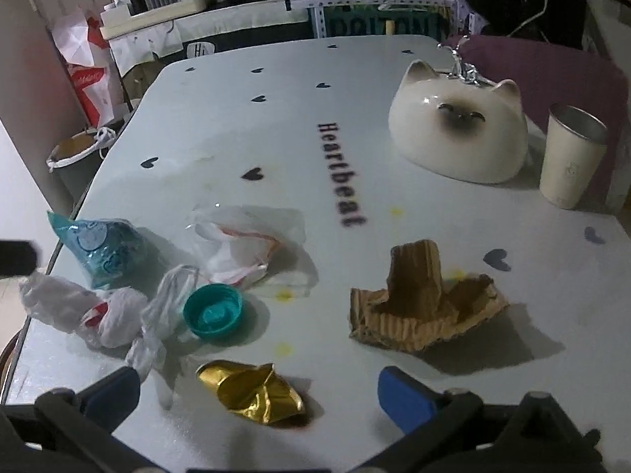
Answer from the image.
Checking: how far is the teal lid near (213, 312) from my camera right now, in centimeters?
31.0 cm
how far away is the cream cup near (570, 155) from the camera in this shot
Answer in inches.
10.7 in
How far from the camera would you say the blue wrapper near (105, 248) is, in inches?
12.4 in
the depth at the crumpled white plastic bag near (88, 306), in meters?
0.291 m
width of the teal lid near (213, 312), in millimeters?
52 mm
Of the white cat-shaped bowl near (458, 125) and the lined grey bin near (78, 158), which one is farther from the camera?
the lined grey bin
